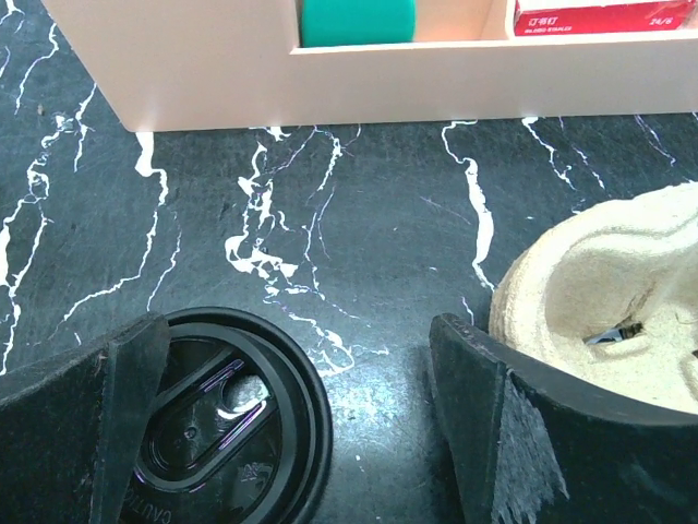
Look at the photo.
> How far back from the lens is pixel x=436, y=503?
approximately 15.5 cm
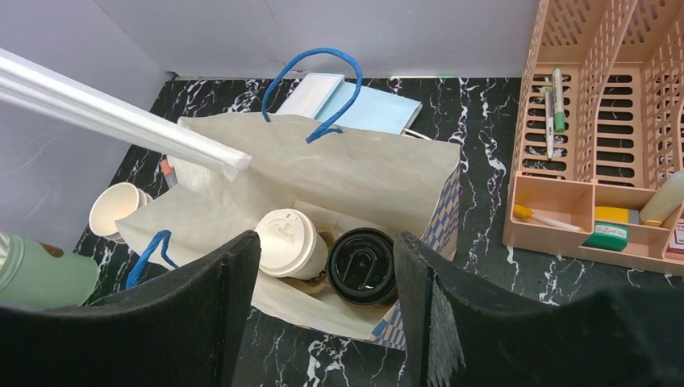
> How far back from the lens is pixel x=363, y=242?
approximately 40.3 cm
